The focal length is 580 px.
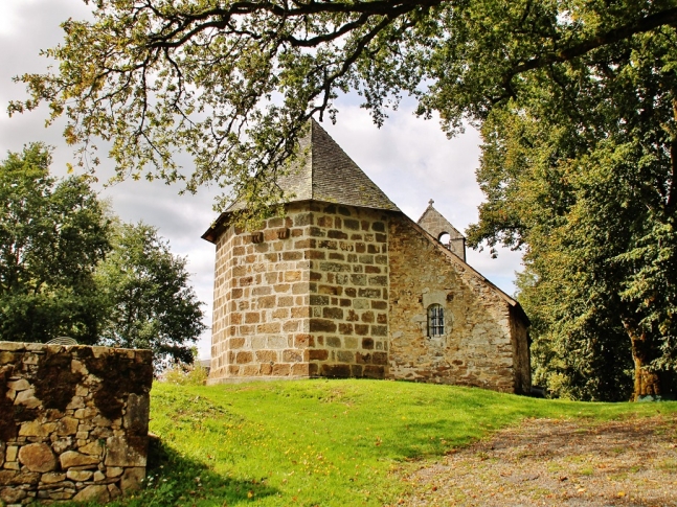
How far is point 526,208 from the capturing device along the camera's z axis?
25.4m

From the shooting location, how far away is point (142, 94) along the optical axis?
11436 millimetres

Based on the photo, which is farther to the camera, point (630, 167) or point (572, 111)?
point (630, 167)

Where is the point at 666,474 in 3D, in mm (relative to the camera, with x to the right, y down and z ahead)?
(4365, 2945, 7807)

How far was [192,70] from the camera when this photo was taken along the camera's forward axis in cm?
1184

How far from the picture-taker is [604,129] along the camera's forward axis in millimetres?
18367

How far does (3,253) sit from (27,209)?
2.44 metres

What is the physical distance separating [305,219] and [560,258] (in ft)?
29.7

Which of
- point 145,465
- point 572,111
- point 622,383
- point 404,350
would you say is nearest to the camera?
point 145,465

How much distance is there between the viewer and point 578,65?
12.6 m

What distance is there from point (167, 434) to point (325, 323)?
8091mm

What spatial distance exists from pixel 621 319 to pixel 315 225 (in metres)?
10.6

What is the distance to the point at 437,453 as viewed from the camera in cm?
987

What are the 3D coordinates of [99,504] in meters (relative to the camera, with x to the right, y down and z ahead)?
(-2.93, 3.08, 7.05)

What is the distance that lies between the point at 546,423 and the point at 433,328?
5.64 m

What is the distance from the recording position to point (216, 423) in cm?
1026

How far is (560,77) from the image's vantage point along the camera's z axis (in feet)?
44.5

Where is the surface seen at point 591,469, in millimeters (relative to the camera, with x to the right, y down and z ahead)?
(3550, 3039, 8194)

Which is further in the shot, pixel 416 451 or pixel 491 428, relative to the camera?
pixel 491 428

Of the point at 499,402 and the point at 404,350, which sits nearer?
the point at 499,402

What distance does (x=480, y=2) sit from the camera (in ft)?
39.1

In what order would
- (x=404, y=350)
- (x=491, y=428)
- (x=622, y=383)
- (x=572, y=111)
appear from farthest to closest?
(x=622, y=383), (x=404, y=350), (x=572, y=111), (x=491, y=428)

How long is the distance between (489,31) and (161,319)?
31.2 m
